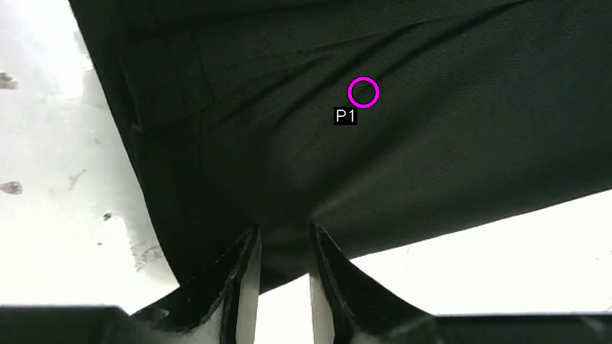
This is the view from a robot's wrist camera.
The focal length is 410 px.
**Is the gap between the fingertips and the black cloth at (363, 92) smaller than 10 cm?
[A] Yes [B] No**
[A]

